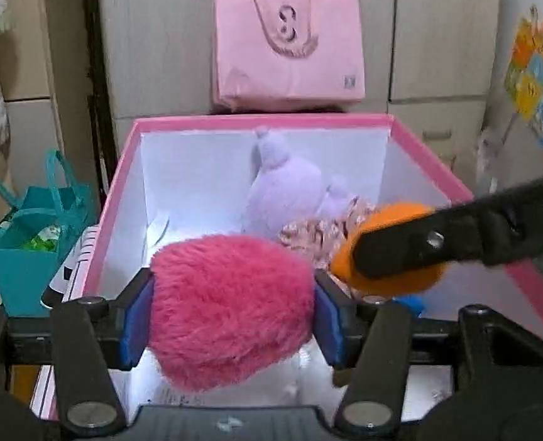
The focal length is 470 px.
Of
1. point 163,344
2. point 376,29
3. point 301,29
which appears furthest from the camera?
point 376,29

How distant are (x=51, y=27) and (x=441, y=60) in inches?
40.16

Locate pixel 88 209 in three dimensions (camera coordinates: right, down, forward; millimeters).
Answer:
(-416, -20, 1016)

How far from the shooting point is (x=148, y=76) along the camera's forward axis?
3.291 ft

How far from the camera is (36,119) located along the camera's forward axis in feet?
3.609

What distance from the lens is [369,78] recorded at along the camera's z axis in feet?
3.702

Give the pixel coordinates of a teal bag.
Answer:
(32, 239)

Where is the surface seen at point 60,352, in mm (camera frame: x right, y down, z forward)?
(-39, 26, 80)

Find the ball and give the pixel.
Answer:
[403, 216]

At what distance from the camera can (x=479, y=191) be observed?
1242mm

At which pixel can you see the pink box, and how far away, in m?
[257, 120], 0.346 m

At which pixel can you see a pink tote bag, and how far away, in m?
(287, 45), 0.919 m

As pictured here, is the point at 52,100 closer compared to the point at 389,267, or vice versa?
the point at 389,267

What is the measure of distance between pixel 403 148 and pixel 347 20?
693 millimetres

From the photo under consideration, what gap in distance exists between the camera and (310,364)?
0.678 feet

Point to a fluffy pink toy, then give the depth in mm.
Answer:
(230, 311), 131 mm

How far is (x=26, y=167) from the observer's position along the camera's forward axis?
1.168 metres

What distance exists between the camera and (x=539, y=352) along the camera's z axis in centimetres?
8.0

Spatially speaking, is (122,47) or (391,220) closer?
(391,220)

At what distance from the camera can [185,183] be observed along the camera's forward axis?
0.362 metres

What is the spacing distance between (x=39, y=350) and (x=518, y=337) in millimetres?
101

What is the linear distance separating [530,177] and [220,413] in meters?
1.265
